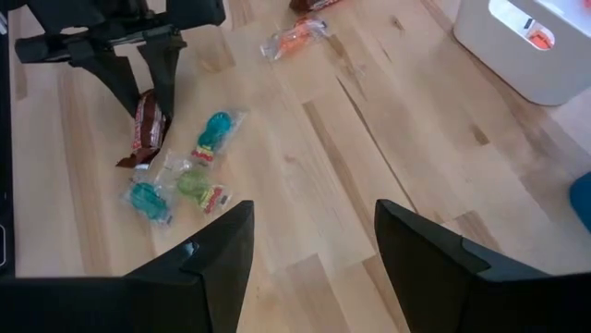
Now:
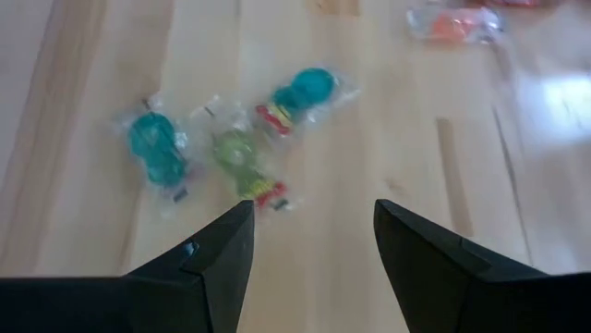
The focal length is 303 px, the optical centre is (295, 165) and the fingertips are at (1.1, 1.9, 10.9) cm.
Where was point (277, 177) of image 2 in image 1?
[215, 185]
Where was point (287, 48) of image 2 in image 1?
[198, 108]
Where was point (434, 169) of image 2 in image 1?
[311, 136]
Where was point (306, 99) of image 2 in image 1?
[217, 134]
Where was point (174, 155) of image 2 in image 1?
[158, 200]
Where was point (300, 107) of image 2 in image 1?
[215, 141]
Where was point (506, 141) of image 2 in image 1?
[352, 95]
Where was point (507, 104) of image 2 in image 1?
[345, 70]
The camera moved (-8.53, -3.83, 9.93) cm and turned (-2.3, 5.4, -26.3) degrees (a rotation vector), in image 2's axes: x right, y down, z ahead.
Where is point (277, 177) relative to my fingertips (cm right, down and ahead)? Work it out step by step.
Same point in image 1: (215, 185)
Lens distortion: small
Without the rotation = (215, 185) rotated by (2.3, -5.4, 26.3) degrees = (187, 128)
Parallax in x = 187 - 277 = -90 px
Pixels from centre = 187 - 295 = -108 px
Depth = (focal length * move right - pixels from centre * move ahead) / parallax = (303 * (-8.53) - (-108) * 9.93) / (-90) = (-2584.59 - (-1072.44)) / (-90) = -1512.15 / (-90) = 16.8 cm
Right of the camera = (x - centre x) * depth / focal length = (277 - 295) * 16.8 / 303 = -1.0 cm
Down from the camera = (y - centre y) * depth / focal length = (177 - 165) * 16.8 / 303 = 0.7 cm
Offset = (right, down, depth) - fingertips = (-1.0, 0.7, 16.8) - (1.1, 1.9, 10.9) = (-2.1, -1.2, 5.9) cm
Is that point where the fingertips would close? no
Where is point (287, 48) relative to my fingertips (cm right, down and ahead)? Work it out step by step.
Same point in image 1: (198, 108)
Lens distortion: small
Without the rotation = (198, 108) rotated by (2.3, -5.4, 26.3) degrees = (205, 48)
Parallax in x = 205 - 287 = -82 px
Pixels from centre = 205 - 295 = -90 px
Depth = (focal length * move right - pixels from centre * move ahead) / parallax = (303 * (-8.53) - (-90) * 9.93) / (-82) = (-2584.59 - (-893.7)) / (-82) = -1690.89 / (-82) = 20.6 cm
Right of the camera = (x - centre x) * depth / focal length = (287 - 295) * 20.6 / 303 = -0.5 cm
Down from the camera = (y - centre y) * depth / focal length = (48 - 165) * 20.6 / 303 = -8.0 cm
Offset = (right, down, depth) - fingertips = (-0.5, -8.0, 20.6) - (1.1, 1.9, 10.9) = (-1.6, -9.9, 9.7) cm
Is that point where the fingertips would close? no
